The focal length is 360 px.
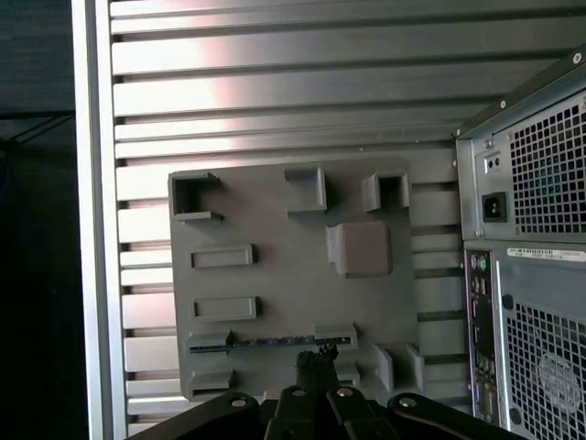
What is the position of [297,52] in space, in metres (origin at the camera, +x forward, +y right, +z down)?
(0.342, 0.005, -0.163)

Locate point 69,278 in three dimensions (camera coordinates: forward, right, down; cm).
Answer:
(118.5, -73.3, 17.5)

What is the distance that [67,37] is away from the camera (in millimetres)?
1228

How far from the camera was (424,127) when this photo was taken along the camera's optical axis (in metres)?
0.338

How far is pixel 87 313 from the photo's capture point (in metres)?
0.337

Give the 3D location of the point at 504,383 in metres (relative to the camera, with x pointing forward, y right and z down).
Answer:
(0.267, 0.159, 0.118)

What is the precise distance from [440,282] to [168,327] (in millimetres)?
256

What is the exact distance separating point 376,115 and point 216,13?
18.2 cm

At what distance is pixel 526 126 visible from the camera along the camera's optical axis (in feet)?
0.818

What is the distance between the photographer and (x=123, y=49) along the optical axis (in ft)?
1.130

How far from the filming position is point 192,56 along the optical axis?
34.3cm

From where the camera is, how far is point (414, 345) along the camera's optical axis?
32.7 centimetres

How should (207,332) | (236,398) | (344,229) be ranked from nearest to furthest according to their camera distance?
(236,398)
(344,229)
(207,332)

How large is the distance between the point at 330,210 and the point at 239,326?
134mm

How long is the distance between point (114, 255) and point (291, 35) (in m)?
0.266

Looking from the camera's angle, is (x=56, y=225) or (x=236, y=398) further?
(x=56, y=225)

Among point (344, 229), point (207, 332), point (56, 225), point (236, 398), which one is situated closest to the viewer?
point (236, 398)

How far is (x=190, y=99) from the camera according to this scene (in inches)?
13.48

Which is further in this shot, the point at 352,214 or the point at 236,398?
the point at 352,214

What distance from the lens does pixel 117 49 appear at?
1.130ft

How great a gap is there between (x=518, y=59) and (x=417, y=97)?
0.103 meters

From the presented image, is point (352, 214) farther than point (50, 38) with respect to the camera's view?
No

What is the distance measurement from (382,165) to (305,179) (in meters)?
0.072
